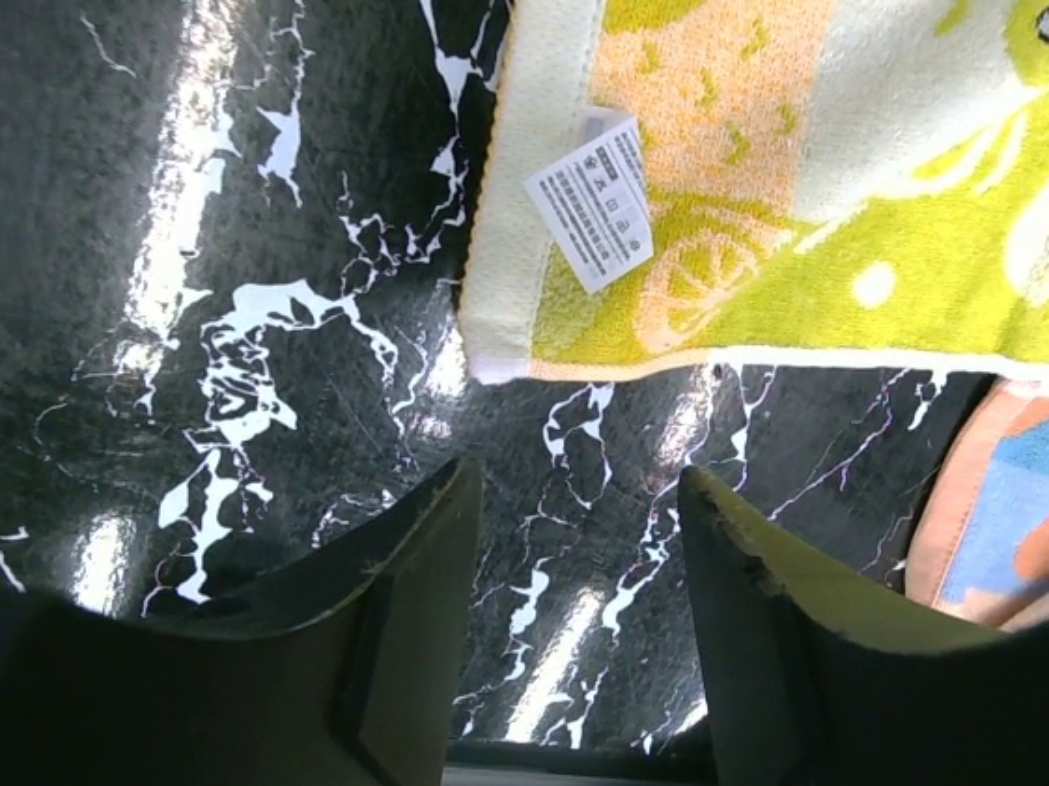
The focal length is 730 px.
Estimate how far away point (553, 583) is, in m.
0.249
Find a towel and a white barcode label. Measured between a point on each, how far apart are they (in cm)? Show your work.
Towel: at (911, 139), depth ≈ 18.3 cm
White barcode label: at (592, 202), depth ≈ 17.9 cm
Difference in the image plane ≈ 8.3 cm
Depth difference = 18.3 - 17.9 = 0.4 cm
Total distance = √(difference in the image plane² + depth difference²) = √(8.3² + 0.4²) = 8.3 cm
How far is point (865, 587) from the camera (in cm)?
8.5
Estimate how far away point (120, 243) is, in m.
0.167
